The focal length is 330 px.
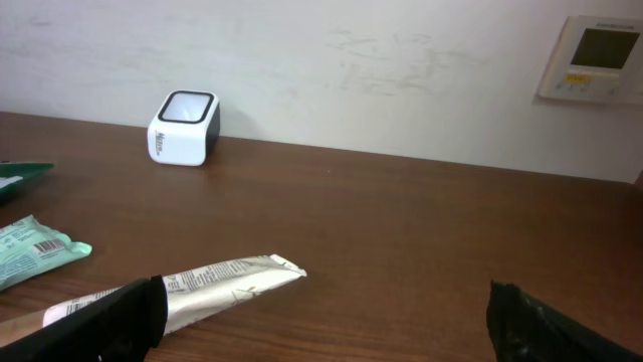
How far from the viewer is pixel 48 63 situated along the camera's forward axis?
23.83 inches

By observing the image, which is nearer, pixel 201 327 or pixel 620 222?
pixel 201 327

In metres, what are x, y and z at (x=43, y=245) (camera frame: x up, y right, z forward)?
(-0.063, -0.260, 0.305)

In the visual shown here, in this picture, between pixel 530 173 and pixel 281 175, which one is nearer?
pixel 281 175

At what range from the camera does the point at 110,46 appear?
58.1 centimetres

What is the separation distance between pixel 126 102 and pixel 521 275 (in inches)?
27.82

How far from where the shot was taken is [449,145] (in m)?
0.61

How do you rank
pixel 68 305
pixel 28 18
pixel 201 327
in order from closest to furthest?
pixel 68 305 < pixel 201 327 < pixel 28 18

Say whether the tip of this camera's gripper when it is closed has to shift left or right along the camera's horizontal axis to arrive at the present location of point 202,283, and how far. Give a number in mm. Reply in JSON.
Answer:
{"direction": "left", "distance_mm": 97}

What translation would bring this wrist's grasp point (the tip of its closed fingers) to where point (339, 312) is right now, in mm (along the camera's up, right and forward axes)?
(-88, 19, 206)

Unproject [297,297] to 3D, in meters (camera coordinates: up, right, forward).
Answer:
(-0.112, -0.020, 0.312)

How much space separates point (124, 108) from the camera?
2.082 feet

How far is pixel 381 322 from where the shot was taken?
0.967ft

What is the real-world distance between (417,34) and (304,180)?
0.986 ft

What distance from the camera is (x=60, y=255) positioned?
31.0 centimetres

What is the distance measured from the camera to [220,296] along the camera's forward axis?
257 mm

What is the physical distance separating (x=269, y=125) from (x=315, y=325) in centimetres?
42.2

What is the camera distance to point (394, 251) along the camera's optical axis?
1.258 feet

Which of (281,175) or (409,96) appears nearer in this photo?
(281,175)

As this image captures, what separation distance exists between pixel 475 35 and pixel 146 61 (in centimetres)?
57.1

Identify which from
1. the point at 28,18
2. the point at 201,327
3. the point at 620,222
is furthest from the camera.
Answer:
the point at 28,18

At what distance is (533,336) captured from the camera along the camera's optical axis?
74 millimetres

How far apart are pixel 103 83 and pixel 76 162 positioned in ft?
0.63

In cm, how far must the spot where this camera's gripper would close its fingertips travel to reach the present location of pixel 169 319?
19.6

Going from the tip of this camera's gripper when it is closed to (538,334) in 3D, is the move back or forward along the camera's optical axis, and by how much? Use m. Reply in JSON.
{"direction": "back", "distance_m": 0.022}

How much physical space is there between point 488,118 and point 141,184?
1.914 feet

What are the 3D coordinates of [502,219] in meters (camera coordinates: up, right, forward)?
(-0.057, 0.265, 0.465)
